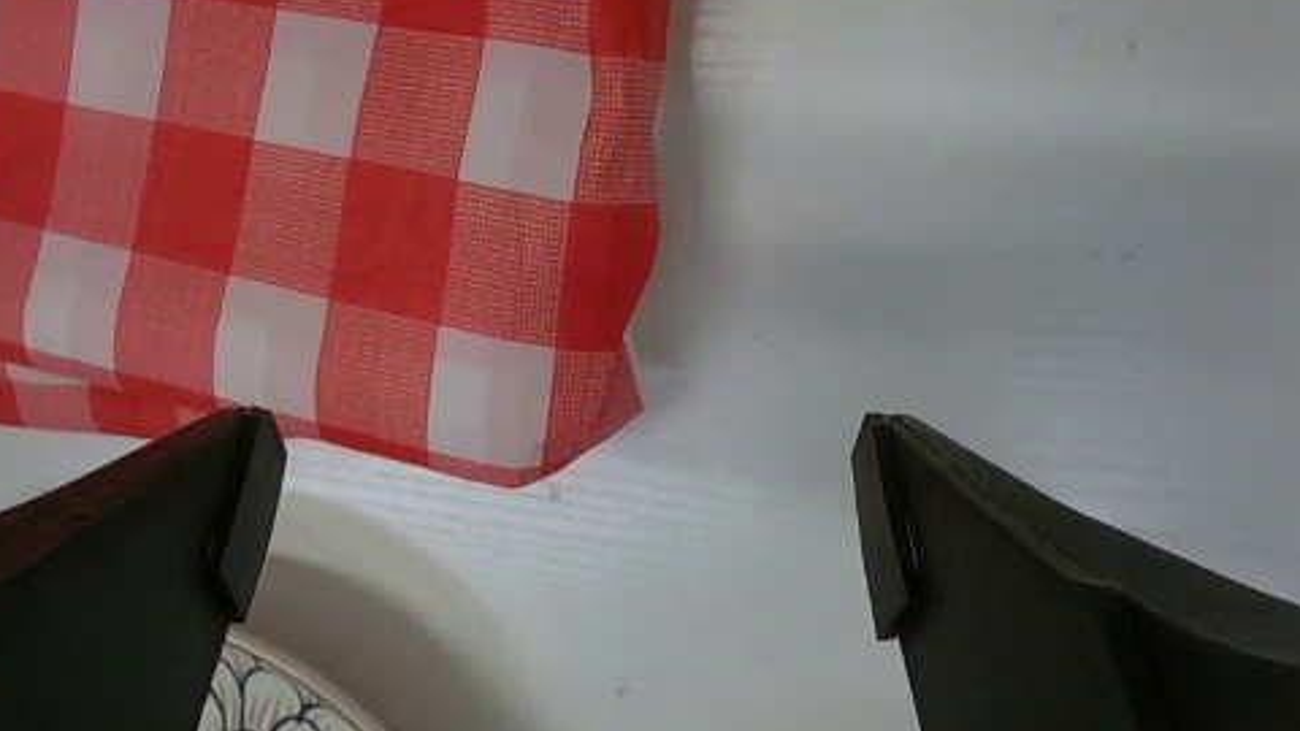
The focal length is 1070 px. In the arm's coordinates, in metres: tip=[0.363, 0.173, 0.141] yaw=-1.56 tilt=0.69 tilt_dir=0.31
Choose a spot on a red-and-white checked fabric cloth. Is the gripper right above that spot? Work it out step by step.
Red-and-white checked fabric cloth: pixel (196, 12)
Spot straight below the gripper: (698, 277)
Offset right in the image ~ -0.121 m
Offset up in the image ~ 0.063 m
Image right, in the arm's axes = (cos(yaw), sin(yaw)) = (cos(-1.56), sin(-1.56)) = (0.011, -1.000)
Image up, in the arm's axes = (-sin(yaw), cos(yaw)) = (1.000, 0.011)
Move = offset right * image right + offset up * image up = -0.121 * (0.011, -1.000) + 0.063 * (1.000, 0.011) = (0.062, 0.122) m
New position = tip + move = (0.363, 0.173) + (0.062, 0.122) = (0.425, 0.295) m
Length of the move = sqrt(0.062**2 + 0.122**2) = 0.137 m
Lined up (within 0.02 m)? 0.137 >= 0.02, so no
